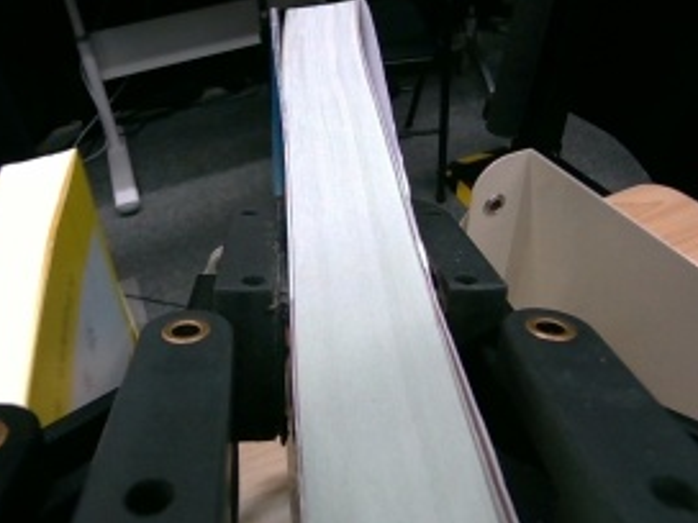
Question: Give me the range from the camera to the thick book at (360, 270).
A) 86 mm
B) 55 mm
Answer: A) 86 mm

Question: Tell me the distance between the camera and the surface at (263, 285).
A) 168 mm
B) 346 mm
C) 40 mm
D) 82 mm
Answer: D) 82 mm

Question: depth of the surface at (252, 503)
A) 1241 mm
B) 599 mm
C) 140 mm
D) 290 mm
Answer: D) 290 mm

